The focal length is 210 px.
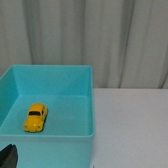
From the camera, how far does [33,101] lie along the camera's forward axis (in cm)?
61.9

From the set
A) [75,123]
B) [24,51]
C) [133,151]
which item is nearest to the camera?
[133,151]

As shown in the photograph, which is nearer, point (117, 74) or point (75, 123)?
point (75, 123)

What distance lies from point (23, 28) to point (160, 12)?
37.8 centimetres

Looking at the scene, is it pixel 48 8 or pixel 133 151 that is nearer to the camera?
pixel 133 151

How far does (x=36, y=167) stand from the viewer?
37.9 centimetres

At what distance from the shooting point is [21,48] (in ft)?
2.007

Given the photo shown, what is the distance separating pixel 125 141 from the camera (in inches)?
18.74

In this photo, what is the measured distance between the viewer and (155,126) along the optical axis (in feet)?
1.749

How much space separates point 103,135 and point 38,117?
15.9 cm

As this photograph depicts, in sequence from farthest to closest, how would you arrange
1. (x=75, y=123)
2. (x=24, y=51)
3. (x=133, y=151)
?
(x=24, y=51) → (x=75, y=123) → (x=133, y=151)

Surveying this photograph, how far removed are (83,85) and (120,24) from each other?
200 mm

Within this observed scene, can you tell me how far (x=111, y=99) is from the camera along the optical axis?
65.9cm

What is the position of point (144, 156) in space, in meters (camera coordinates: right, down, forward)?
(0.128, 0.155, 0.435)

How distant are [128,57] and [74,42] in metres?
0.168

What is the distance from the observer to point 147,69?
2.147 feet

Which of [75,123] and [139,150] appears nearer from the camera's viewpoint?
[139,150]

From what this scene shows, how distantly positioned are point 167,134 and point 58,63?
366 mm

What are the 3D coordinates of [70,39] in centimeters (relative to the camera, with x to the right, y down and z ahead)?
(-4.0, -12.8, 61.7)

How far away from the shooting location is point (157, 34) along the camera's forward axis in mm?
610

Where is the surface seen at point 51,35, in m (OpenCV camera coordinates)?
(-0.093, -0.139, 0.610)

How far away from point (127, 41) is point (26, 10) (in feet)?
0.962

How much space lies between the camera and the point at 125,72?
660mm
